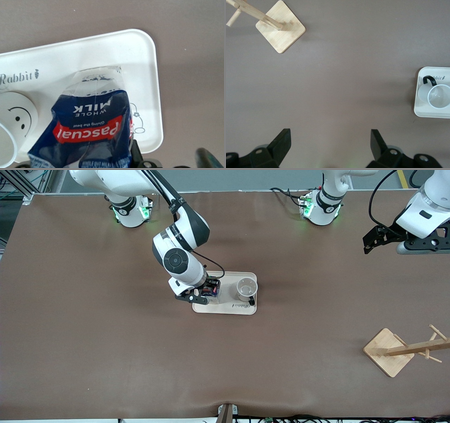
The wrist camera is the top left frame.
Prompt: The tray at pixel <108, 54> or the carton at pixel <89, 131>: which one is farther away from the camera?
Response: The tray is further away.

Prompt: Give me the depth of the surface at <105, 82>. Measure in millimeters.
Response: 205 millimeters or so.

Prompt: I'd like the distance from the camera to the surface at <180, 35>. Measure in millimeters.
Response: It's roughly 268 millimeters from the lens.

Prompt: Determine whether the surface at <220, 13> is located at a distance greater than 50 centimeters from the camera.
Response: No.

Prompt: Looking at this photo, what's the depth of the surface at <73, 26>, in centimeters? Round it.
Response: The depth is 27 centimeters.

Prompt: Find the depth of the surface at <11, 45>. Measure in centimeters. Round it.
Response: Roughly 28 centimeters.

